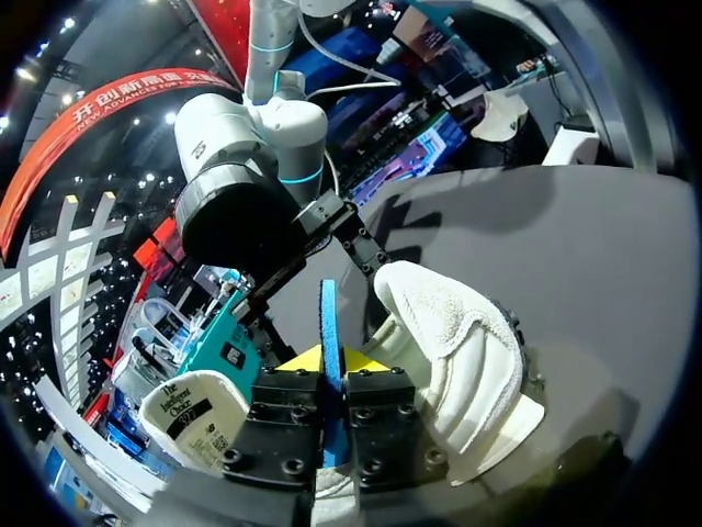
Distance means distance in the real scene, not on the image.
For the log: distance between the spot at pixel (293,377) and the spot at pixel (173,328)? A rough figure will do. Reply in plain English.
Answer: They're about 646 cm apart.
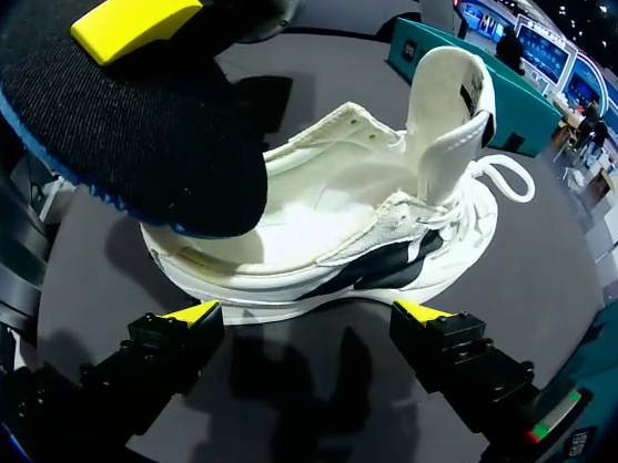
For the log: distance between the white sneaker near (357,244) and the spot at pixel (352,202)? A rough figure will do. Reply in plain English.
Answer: They're about 9 cm apart.
